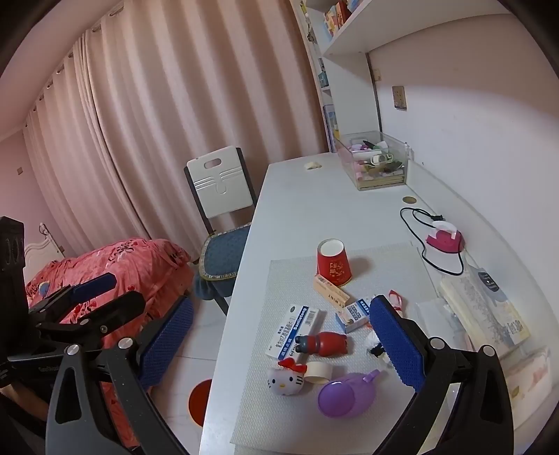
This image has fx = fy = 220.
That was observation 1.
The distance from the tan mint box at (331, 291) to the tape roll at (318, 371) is 156 mm.
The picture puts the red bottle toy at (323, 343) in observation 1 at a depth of 289 mm.
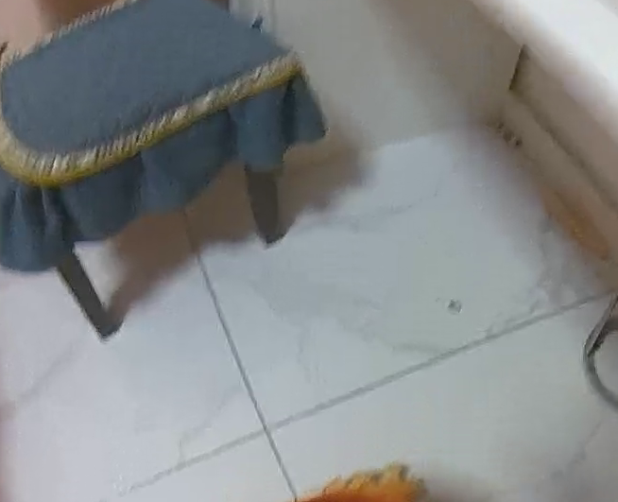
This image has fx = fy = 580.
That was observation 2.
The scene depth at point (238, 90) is 786 mm.
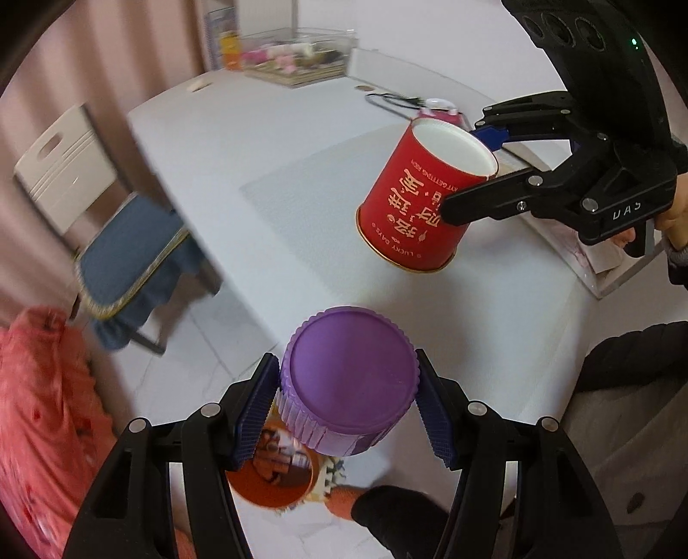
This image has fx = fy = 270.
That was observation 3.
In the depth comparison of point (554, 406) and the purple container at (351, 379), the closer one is the purple container at (351, 379).
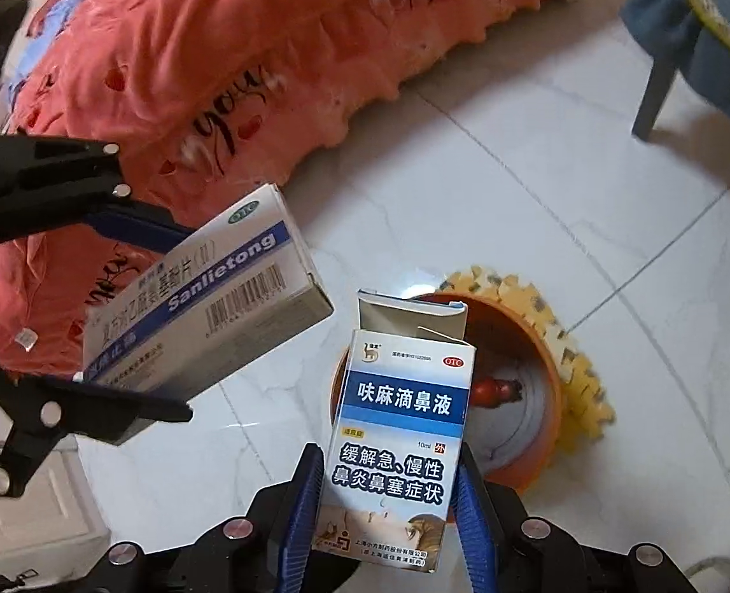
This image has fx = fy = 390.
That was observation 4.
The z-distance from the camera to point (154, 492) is 892 mm.
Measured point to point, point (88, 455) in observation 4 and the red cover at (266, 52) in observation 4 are 1341 mm apart.
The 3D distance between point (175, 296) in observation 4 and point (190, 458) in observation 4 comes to 911 mm.
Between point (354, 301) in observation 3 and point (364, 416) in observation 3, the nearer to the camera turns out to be point (364, 416) in observation 3.
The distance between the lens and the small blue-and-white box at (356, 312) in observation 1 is 327 mm.
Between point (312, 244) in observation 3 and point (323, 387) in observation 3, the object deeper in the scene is point (312, 244) in observation 3.
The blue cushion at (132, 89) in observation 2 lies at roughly 770 mm from the camera.
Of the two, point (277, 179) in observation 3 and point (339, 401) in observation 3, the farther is point (277, 179) in observation 3.
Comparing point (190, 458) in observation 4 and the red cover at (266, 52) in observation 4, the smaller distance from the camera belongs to the red cover at (266, 52) in observation 4.
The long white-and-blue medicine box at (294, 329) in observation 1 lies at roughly 339 mm from the camera.
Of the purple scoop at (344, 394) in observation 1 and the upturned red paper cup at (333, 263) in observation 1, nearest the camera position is the purple scoop.
